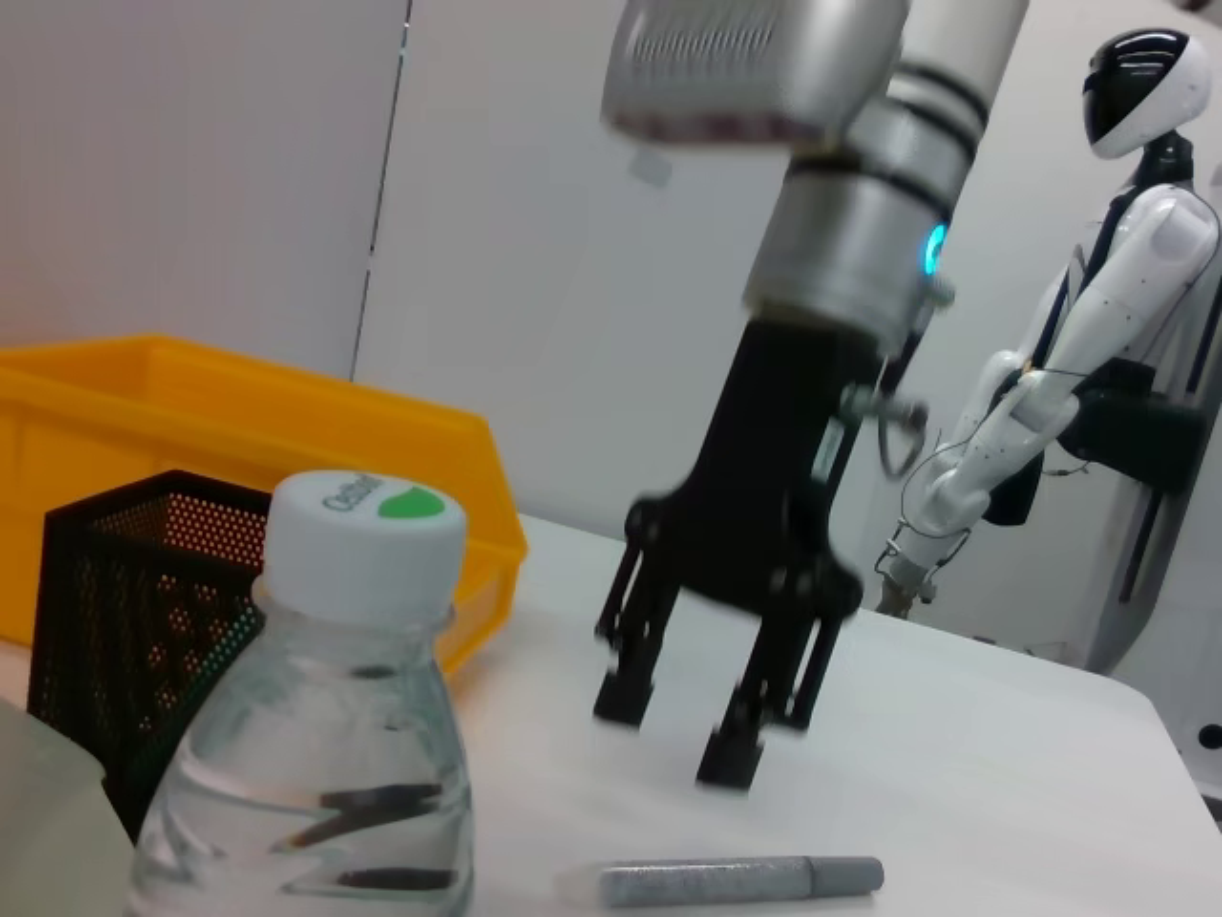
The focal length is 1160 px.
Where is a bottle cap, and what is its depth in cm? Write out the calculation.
Position in the image: (363, 549)
Edge pixels: (266, 537), (461, 561)
Span in pixels = √((461 - 266)² + (561 - 537)²) = 196 px
Actual span ≈ 3.1 cm
Depth = focal length × actual span / span in pixels = 1160 × 3.1 / 196 = 18.3 cm
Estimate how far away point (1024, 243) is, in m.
2.200
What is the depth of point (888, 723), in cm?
58.6
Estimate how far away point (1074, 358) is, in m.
1.646
